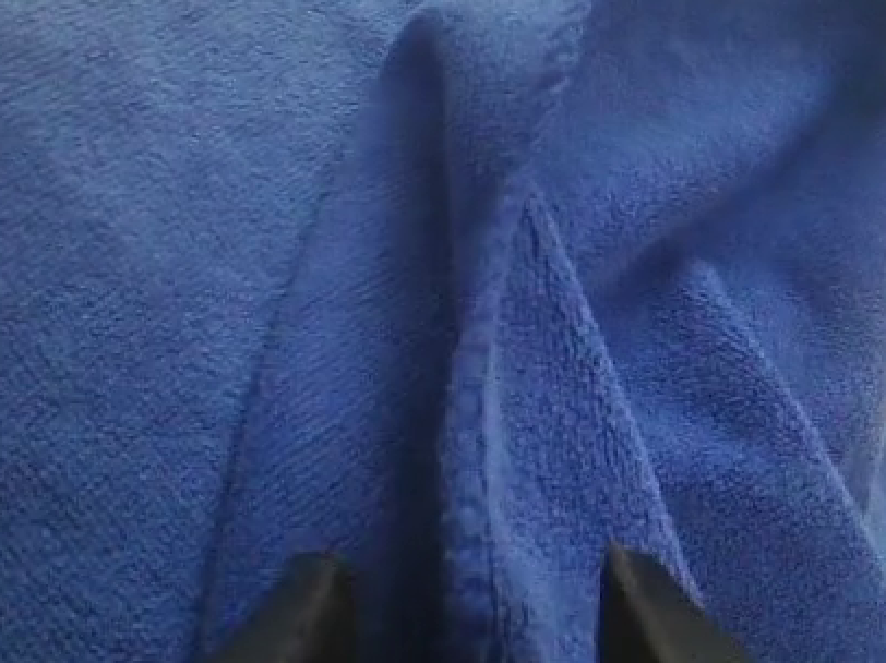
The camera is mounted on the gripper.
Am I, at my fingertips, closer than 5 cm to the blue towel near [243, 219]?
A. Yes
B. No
B
